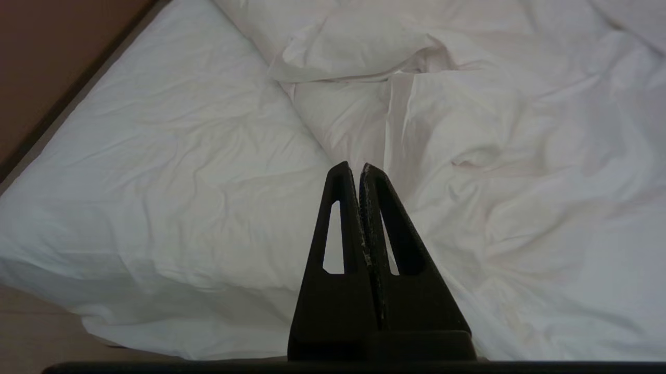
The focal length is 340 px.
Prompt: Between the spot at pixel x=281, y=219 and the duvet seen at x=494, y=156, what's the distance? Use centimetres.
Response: 31.0 cm

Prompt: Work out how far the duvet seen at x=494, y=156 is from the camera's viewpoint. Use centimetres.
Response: 40.8 cm

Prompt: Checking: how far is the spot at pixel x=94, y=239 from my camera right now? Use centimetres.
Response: 50.8 cm

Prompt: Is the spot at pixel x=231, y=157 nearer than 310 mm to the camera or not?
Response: No

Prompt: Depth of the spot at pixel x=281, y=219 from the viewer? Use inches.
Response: 20.3 in

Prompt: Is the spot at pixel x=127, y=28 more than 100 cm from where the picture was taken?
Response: Yes

